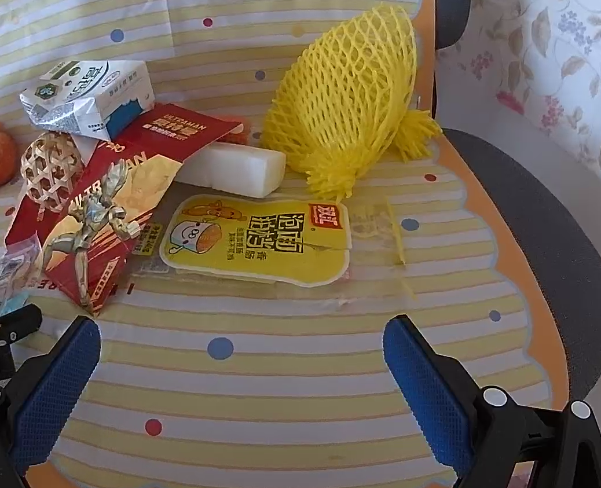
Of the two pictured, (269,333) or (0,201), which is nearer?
(269,333)

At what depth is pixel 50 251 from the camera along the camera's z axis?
213mm

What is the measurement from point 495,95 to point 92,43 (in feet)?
2.209

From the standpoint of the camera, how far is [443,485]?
158 millimetres

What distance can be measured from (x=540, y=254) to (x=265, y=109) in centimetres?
31.8

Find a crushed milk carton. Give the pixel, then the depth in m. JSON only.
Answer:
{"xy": [86, 96], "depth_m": 0.207}

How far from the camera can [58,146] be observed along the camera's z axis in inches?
8.69

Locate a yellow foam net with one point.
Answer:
(347,99)

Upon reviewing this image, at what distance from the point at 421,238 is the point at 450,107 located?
59.3 cm

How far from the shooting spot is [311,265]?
0.742 feet

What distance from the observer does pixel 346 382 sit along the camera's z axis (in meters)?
0.187

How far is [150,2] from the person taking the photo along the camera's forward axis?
27.4 cm

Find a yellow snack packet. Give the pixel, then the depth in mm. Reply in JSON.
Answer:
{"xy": [260, 241], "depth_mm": 234}

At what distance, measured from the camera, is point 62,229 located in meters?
0.216

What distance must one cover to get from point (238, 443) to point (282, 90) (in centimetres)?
30.8

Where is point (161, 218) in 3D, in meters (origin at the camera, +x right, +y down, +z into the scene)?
(-0.103, -0.018, 0.250)

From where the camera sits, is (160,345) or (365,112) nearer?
(160,345)

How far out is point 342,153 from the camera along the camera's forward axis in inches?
10.71

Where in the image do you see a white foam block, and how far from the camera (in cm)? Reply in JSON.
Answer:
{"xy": [231, 169], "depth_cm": 25.1}

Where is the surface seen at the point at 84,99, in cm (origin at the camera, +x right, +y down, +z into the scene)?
(-15.1, -10.3, 20.4)
